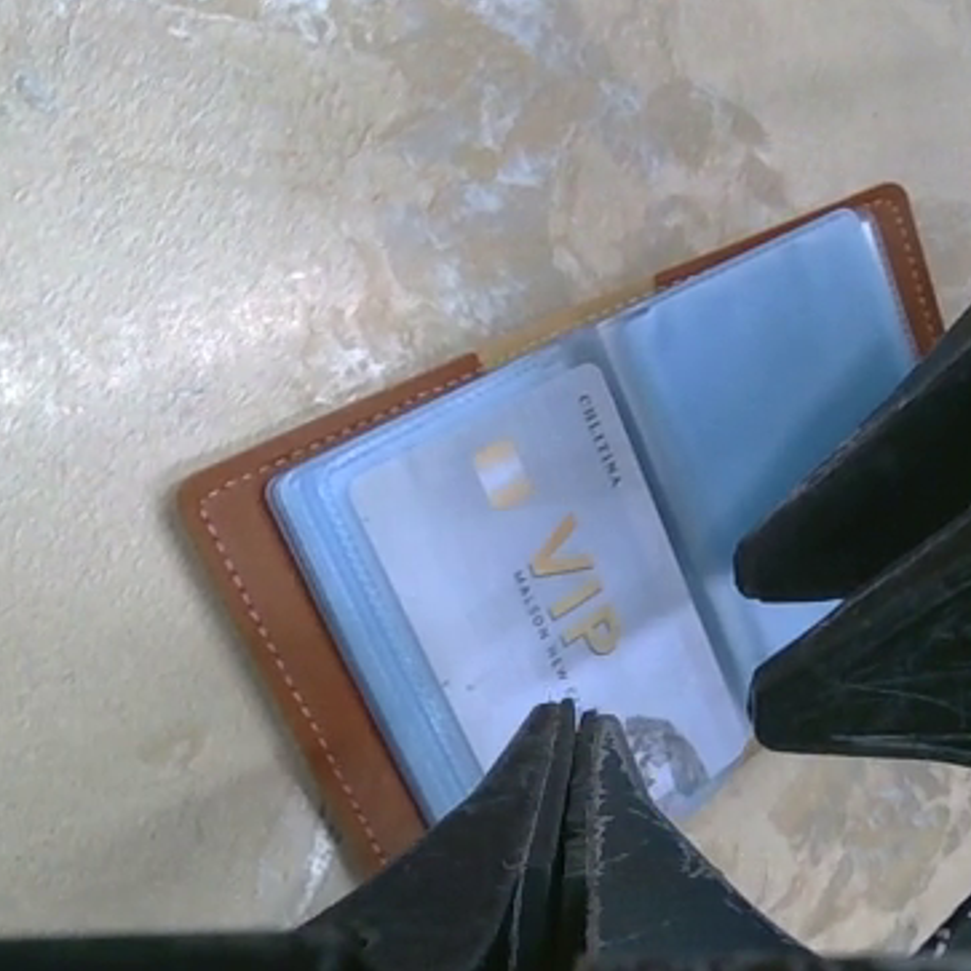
Left or right: where is the card holder located at [260, 581] relative to the jaws?
To reach the card holder located at [260, 581], the hand has to go left.
which way to nudge the arm for the pale silvery-grey VIP credit card, left or right
Measured against the claw, the pale silvery-grey VIP credit card lies left.
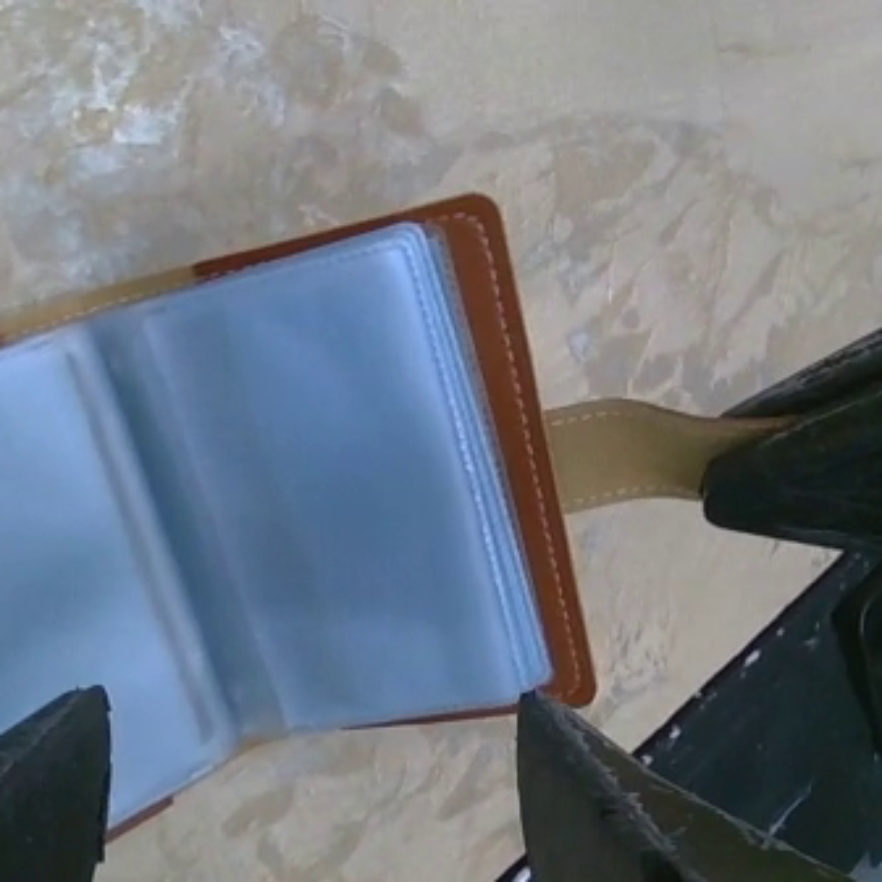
Left or right: where is the card holder located at [405, 397] relative to the jaws?
To reach the card holder located at [405, 397], the hand has to go right.
